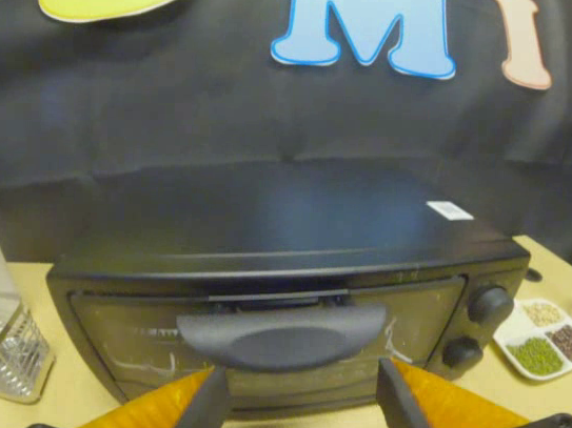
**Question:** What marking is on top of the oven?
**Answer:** There is a small white label on top of the oven.

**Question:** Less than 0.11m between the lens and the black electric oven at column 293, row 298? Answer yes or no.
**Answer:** No.

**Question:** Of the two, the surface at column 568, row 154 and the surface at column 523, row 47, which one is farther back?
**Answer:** The surface at column 568, row 154.

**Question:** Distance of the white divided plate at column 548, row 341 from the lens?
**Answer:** 0.331m.

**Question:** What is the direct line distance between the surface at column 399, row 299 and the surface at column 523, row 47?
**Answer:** 0.772m.

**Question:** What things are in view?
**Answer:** Toaster oven, divided plate, metal grater, table, paper letters

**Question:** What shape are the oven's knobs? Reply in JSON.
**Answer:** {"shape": "round"}

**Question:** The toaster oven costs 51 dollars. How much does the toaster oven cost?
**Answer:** The toaster oven costs 51 dollars.

